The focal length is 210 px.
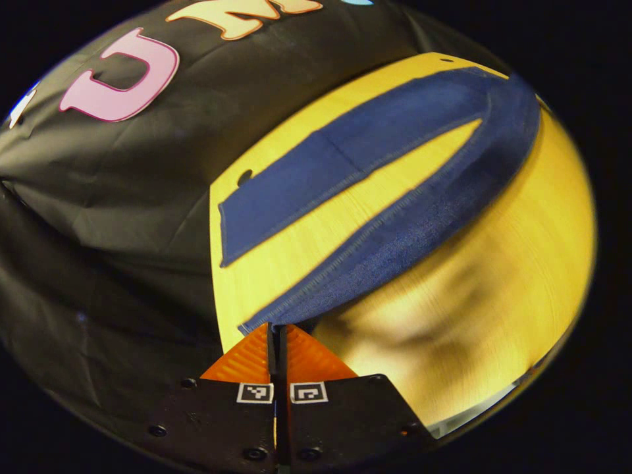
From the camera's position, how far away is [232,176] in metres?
0.558

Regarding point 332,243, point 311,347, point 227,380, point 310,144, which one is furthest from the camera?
point 310,144

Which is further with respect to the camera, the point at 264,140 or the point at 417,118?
the point at 264,140

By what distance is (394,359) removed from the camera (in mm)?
170

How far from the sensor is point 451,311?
0.543 ft

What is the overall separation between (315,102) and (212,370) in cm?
68.6

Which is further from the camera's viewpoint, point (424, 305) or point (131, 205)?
point (131, 205)

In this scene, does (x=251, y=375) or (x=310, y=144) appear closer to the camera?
(x=251, y=375)

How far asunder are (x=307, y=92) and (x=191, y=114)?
0.345 metres

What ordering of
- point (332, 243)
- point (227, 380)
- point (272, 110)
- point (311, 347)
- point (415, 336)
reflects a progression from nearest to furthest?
point (227, 380), point (311, 347), point (415, 336), point (332, 243), point (272, 110)

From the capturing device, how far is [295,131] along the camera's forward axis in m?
0.476

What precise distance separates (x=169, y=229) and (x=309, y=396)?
0.873 meters

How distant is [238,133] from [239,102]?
11.5 cm

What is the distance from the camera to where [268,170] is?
1.427 feet

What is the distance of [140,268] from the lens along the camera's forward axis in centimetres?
65.6

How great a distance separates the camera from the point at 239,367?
77mm

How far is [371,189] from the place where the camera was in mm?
282

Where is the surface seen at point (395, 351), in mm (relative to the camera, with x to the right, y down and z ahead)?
(87, 128, 174)

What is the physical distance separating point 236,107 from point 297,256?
1.654ft

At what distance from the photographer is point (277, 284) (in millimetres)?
286

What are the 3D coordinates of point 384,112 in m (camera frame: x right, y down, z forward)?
(0.148, -0.278, 0.336)

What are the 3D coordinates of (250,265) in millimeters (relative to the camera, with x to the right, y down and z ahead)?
(-108, 55, 336)

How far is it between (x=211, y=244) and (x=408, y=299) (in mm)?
413
